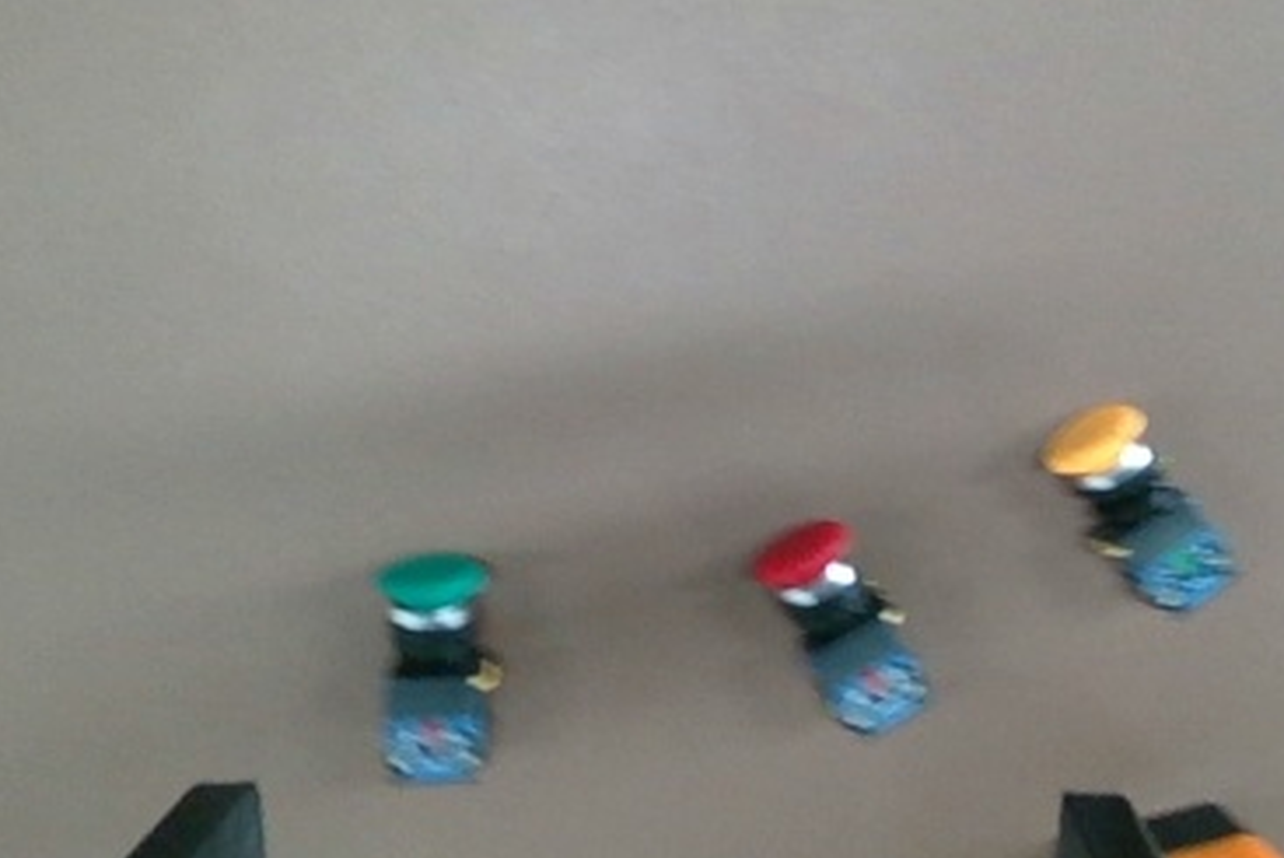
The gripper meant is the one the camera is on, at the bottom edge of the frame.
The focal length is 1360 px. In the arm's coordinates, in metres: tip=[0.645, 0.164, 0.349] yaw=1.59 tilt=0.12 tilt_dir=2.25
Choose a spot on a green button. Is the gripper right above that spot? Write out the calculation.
Green button: at (442, 576)
Spot straight below the gripper: (640, 451)
Error right in the picture ~ -0.073 m
Error up in the picture ~ -0.043 m
Picture right, in the arm's axes = (cos(yaw), sin(yaw)) = (cos(1.59), sin(1.59)) = (-0.019, 1.000)
Picture up, in the arm's axes = (-sin(yaw), cos(yaw)) = (-1.000, -0.019)
Move = error right * picture right + error up * picture up = -0.073 * (-0.019, 1.000) + (-0.043) * (-1.000, -0.019) = (0.044, -0.072) m
Goal = tip + move = (0.645, 0.164) + (0.044, -0.072) = (0.689, 0.092) m
Distance to move = sqrt(0.044**2 + (-0.072)**2) = 0.084 m
Lined up (within 0.02 m)? 0.084 >= 0.02, so no
